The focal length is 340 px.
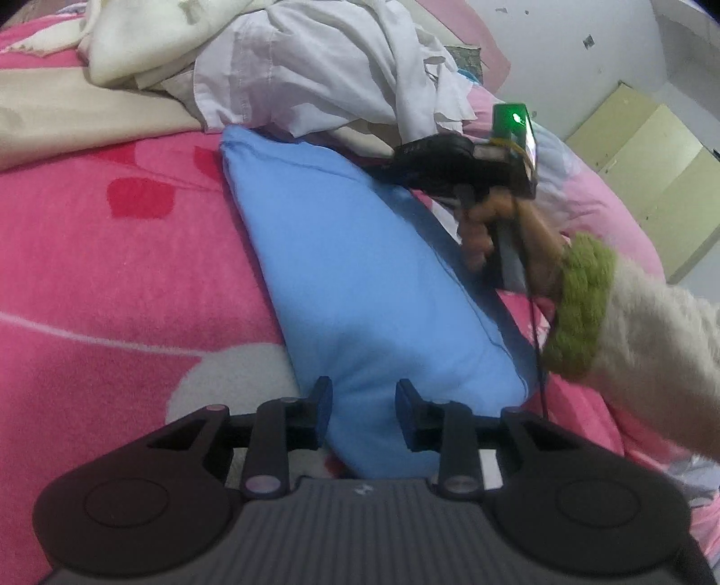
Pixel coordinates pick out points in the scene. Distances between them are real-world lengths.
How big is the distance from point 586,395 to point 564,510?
17.32 inches

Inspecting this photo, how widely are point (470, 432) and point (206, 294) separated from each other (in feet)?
0.447

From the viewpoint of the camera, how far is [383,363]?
0.180 meters

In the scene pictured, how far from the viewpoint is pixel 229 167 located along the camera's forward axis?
218 mm

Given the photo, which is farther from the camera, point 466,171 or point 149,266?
point 466,171

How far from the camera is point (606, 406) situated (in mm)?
390

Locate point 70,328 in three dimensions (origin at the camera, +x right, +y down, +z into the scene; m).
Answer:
(-0.117, 0.008, 0.100)

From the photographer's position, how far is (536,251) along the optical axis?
0.276 m

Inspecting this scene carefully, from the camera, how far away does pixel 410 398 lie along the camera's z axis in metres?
0.117

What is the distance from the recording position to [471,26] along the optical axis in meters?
0.937

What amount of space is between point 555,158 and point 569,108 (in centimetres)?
155.8

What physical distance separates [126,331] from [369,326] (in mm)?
126

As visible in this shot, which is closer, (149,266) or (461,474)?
(461,474)

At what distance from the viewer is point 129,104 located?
195 millimetres

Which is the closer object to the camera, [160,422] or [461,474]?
[461,474]

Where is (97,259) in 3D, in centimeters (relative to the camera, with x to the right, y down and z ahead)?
(-12.5, -2.3, 12.6)

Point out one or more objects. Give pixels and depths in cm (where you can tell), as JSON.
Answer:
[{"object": "cream sleeve", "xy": [666, 342]}, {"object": "green knitted cuff", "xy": [581, 315]}, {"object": "pale cabinet doors", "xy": [644, 171]}, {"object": "blue garment", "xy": [360, 279], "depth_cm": 21.4}, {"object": "pink blanket", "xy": [113, 279], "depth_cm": 12.7}]

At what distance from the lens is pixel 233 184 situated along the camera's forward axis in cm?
21.2
